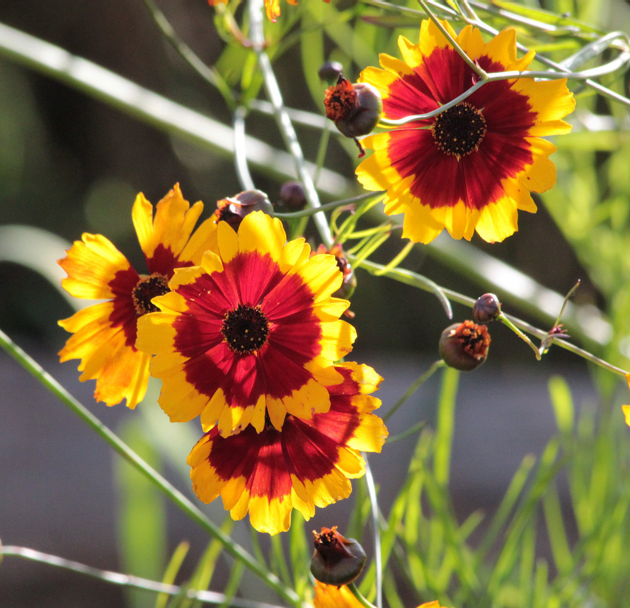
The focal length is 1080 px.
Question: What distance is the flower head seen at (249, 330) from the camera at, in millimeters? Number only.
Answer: 153

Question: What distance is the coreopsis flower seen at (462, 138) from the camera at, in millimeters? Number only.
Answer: 163

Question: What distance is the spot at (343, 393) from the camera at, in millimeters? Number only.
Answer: 146

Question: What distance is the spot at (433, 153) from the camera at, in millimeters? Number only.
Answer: 163

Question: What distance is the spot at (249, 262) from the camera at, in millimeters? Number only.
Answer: 146

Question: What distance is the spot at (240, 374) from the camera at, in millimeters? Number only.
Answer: 148

